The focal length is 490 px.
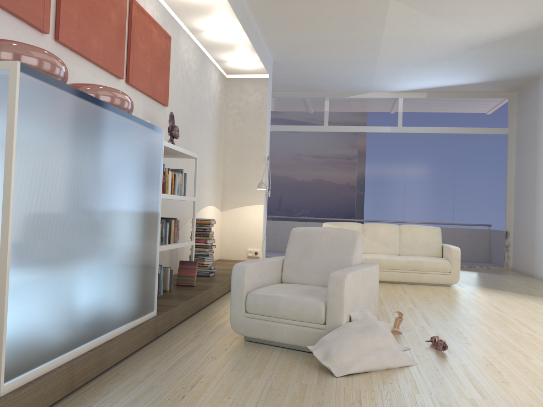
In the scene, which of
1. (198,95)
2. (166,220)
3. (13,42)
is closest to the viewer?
(13,42)

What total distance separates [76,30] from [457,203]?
27.6 ft

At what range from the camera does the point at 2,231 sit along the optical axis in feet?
6.69

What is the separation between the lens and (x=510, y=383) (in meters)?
2.93

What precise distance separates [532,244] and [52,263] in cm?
862

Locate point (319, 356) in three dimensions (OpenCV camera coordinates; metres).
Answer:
(0.30, 0.96, 3.08)

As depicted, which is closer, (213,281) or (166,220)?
(166,220)

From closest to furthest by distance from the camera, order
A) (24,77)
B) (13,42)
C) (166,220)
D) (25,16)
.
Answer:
1. (24,77)
2. (13,42)
3. (25,16)
4. (166,220)

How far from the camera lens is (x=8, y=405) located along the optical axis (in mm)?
2033

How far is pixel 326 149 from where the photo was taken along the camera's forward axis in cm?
1666

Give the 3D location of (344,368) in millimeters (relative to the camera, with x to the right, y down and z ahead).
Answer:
(443, 1001, 2979)

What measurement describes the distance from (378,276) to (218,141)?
4.46 m

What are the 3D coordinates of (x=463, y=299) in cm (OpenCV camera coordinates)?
(232, 117, 592)

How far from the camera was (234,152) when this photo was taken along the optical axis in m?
8.11

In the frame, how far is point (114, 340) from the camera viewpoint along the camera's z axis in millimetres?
2957

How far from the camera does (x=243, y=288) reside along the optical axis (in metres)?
3.67

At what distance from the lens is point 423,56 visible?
7.89m

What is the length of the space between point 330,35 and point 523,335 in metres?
4.82

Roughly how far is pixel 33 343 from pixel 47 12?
7.29 ft

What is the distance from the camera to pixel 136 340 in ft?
10.7

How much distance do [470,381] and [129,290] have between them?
2.19m

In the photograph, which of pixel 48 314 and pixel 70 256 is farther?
pixel 70 256

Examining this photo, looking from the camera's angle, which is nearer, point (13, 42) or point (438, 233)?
point (13, 42)
